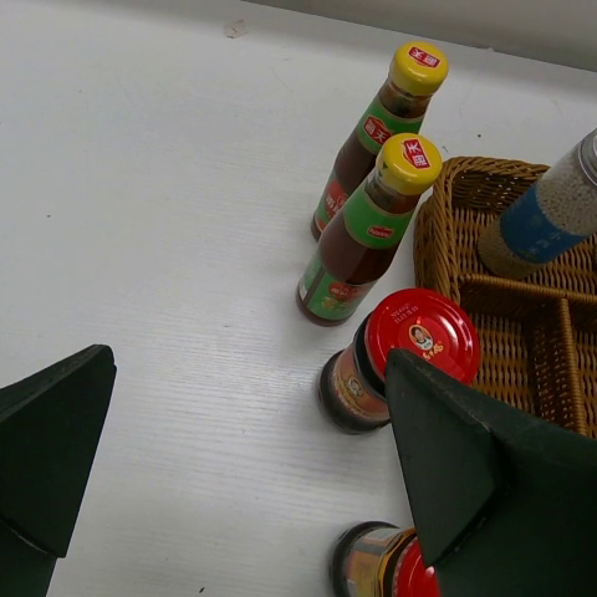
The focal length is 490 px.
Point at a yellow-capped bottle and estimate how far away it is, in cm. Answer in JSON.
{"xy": [357, 245], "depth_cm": 30.6}
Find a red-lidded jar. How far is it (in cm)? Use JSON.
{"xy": [416, 320], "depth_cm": 27.7}
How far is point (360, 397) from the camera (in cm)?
31.3
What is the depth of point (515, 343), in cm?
42.5
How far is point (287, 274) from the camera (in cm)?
42.9
